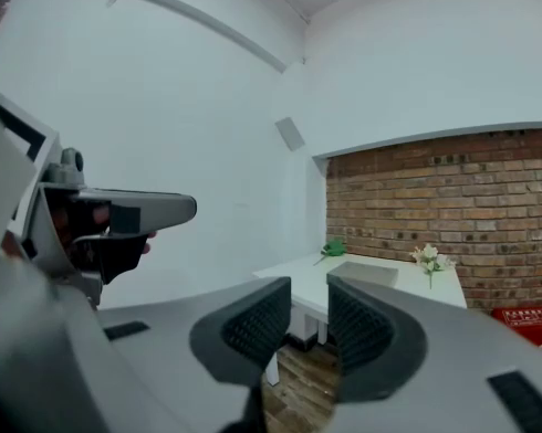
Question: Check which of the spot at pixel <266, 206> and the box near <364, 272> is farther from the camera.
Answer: the spot at pixel <266, 206>

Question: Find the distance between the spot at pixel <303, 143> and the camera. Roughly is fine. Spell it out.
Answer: one hundred three centimetres

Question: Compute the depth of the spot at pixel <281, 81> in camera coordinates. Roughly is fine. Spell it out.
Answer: one hundred three centimetres

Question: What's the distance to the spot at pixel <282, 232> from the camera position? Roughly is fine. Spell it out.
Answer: one hundred twelve centimetres

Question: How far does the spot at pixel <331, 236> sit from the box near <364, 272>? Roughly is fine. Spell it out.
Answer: fifty-five centimetres

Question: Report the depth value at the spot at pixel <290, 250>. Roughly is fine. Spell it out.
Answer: one hundred thirteen centimetres

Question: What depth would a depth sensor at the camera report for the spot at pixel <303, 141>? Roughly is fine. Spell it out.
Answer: one hundred two centimetres

